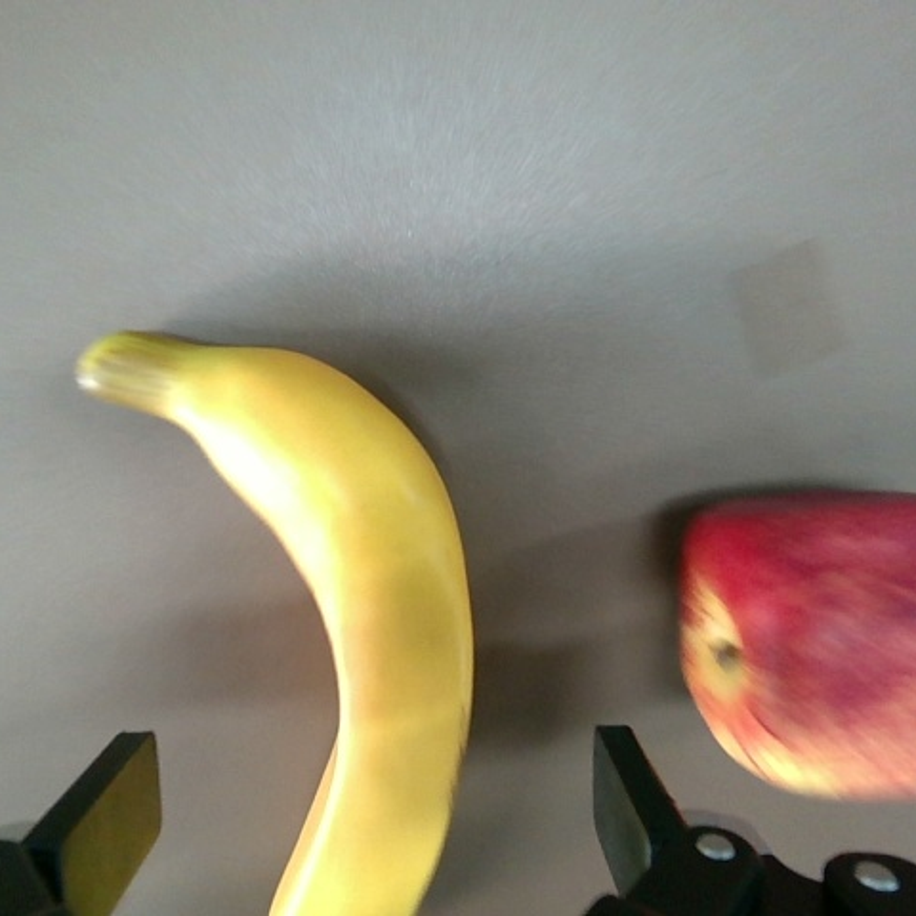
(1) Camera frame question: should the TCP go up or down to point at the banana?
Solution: up
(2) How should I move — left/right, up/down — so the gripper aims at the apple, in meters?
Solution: 0.093 metres right; 0.033 metres up
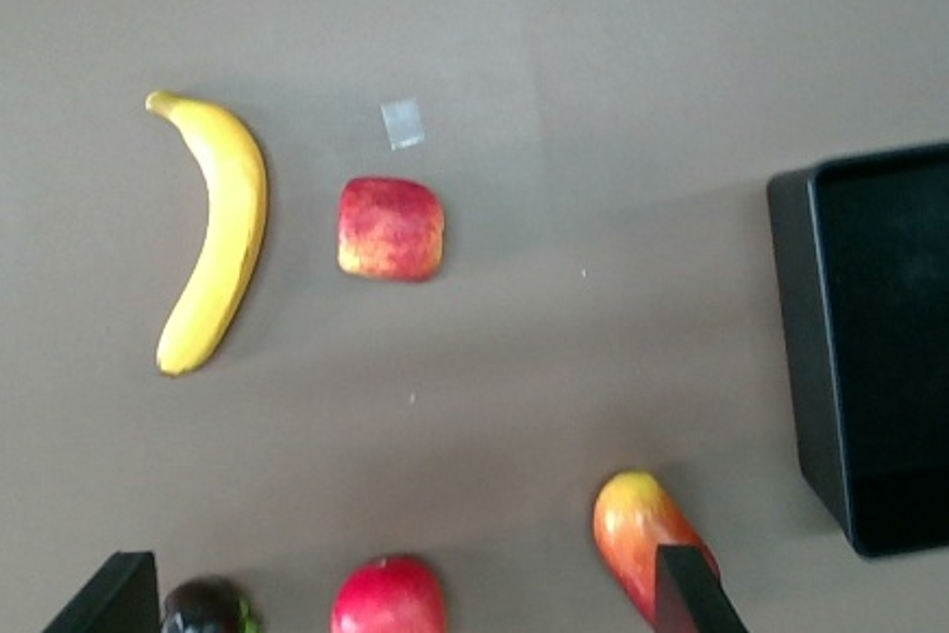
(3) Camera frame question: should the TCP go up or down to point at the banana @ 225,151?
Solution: up
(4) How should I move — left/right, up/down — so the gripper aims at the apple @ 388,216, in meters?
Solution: 0.038 metres left; 0.050 metres up
